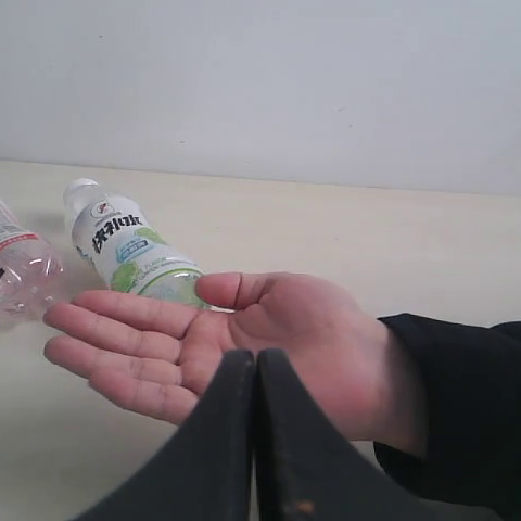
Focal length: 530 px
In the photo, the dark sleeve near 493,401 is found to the right of the gripper.
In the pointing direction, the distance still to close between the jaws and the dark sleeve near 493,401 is 8.2 centimeters.
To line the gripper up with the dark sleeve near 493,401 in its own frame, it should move 10.0 centimeters to the right and 6.8 centimeters down.
